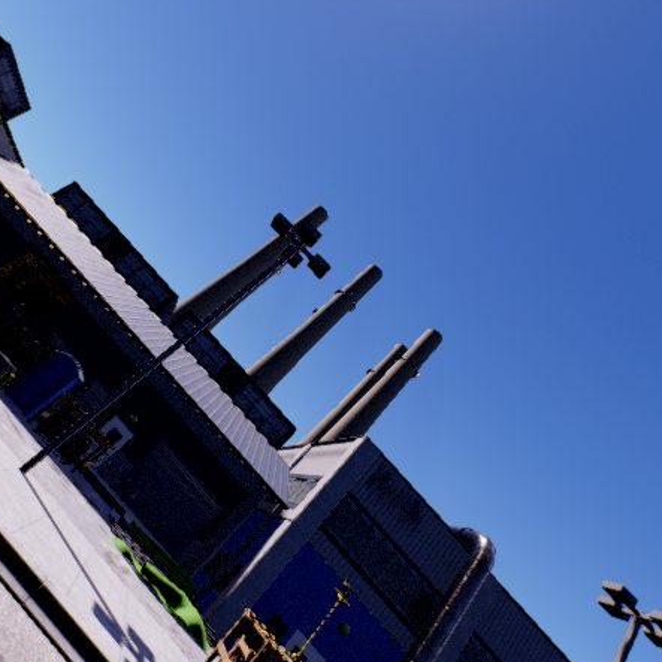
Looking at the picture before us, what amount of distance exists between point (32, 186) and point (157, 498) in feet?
62.1

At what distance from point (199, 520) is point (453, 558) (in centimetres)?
1314

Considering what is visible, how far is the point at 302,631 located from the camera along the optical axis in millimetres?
19825

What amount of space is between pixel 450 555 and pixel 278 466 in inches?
364

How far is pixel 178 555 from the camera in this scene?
25.2 m

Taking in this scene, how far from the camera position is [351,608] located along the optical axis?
68.1ft

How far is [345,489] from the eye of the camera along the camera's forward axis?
21738 millimetres

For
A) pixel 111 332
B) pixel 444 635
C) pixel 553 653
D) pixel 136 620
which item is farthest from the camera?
pixel 111 332

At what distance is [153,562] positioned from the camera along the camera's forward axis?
58.5 ft

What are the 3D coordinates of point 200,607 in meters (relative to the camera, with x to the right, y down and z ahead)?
(-5.70, 11.75, 20.78)

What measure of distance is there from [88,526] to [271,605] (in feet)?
29.1

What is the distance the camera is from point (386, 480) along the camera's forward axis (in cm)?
2276

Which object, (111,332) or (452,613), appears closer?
(452,613)

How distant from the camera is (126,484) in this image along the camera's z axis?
25.3 metres

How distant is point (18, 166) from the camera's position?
26.1 m

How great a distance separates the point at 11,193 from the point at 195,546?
20.0 metres

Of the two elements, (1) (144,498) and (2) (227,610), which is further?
(1) (144,498)

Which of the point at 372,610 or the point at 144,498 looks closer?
the point at 372,610

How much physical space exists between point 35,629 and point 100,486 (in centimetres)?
1746

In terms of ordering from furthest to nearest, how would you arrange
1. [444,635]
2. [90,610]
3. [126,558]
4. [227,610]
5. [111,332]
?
1. [111,332]
2. [444,635]
3. [227,610]
4. [126,558]
5. [90,610]

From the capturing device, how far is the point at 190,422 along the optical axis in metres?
27.1

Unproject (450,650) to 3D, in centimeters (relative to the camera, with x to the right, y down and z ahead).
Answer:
(485, 1340, 2164)

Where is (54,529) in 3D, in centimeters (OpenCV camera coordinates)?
(-580, 411, 972)
